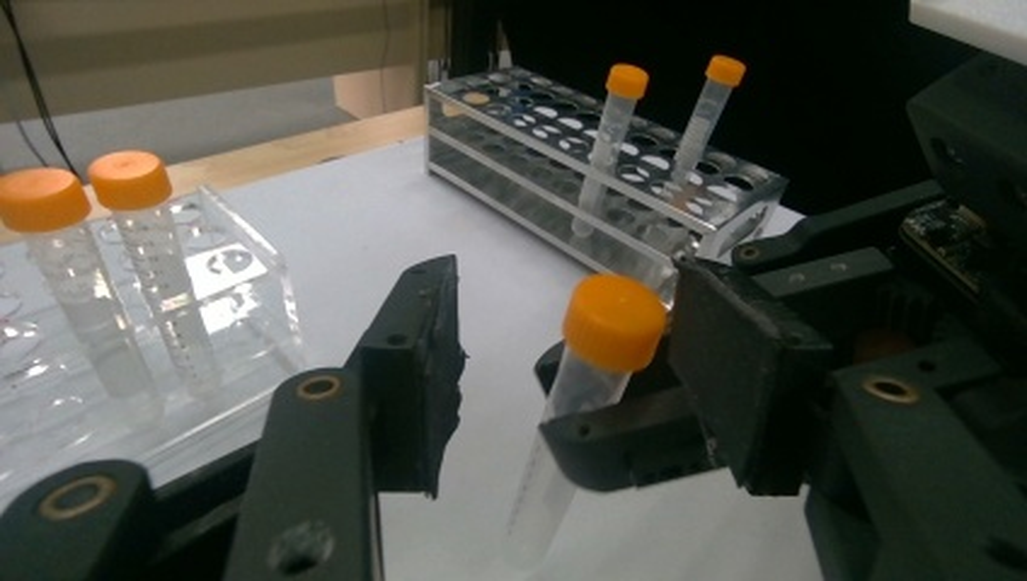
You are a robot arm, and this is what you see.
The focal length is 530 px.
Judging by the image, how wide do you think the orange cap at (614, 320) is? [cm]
2.0

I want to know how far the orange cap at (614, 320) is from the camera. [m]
0.109

